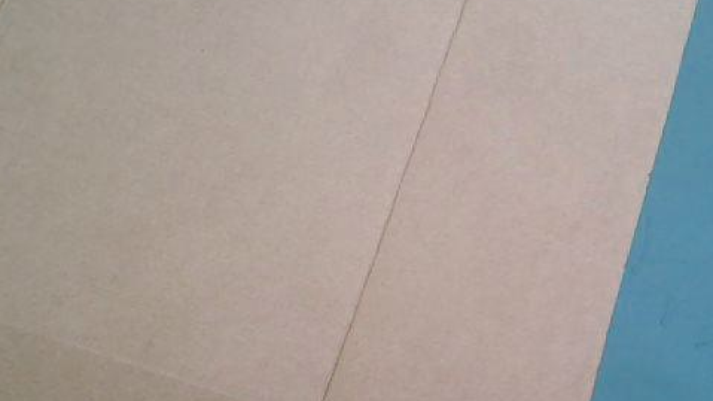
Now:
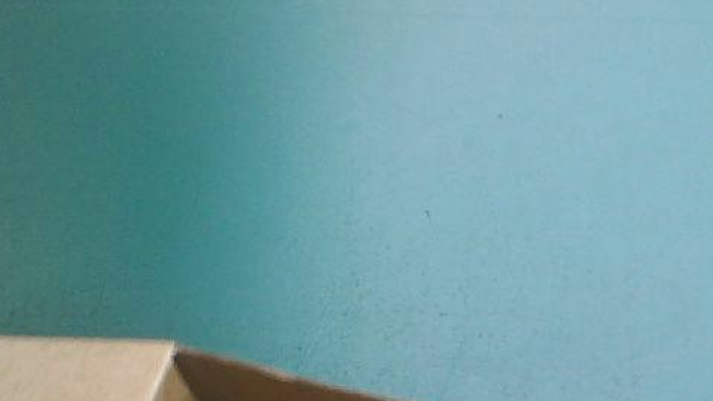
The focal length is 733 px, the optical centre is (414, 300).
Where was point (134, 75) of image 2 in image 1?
out of view
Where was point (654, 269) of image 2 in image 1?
out of view
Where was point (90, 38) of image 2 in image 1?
out of view
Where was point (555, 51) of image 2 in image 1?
out of view
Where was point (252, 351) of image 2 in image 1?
out of view
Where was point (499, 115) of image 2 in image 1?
out of view
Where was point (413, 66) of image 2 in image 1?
out of view
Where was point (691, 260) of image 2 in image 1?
out of view
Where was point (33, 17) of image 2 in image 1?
out of view
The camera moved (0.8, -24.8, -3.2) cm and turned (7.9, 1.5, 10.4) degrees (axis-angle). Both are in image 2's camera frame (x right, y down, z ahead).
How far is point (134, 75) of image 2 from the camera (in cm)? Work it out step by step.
In image 1: out of view, so can't triangulate
Estimated depth ≈ 51.2 cm
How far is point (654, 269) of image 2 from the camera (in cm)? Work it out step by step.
In image 1: out of view, so can't triangulate
Estimated depth ≈ 44.9 cm
